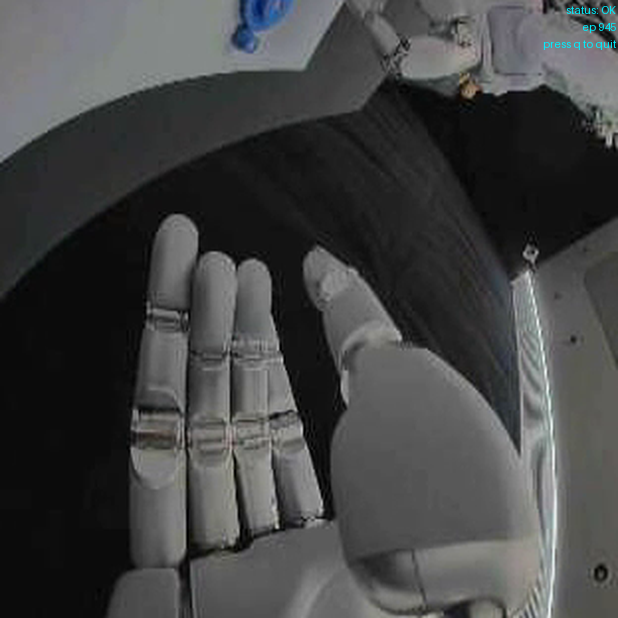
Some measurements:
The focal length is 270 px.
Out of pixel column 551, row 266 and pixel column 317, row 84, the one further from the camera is pixel column 551, row 266.
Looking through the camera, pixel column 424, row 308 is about 1.14 m away.
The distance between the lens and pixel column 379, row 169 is 1.36 m.
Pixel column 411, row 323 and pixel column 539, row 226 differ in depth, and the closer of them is pixel column 411, row 323.
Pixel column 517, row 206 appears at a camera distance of 2.32 m.
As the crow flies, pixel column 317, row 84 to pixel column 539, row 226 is 3.08 m.
